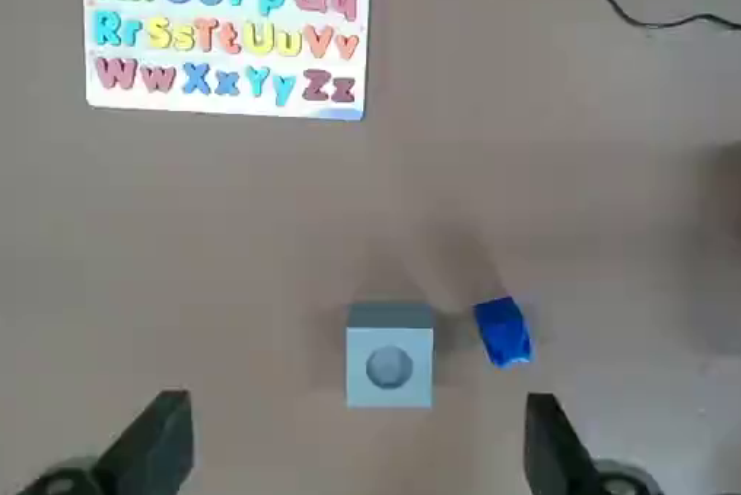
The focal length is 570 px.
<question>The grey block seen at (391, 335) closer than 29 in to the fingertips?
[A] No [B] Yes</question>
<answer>[B] Yes</answer>
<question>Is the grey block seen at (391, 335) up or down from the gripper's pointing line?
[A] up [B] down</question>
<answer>[B] down</answer>
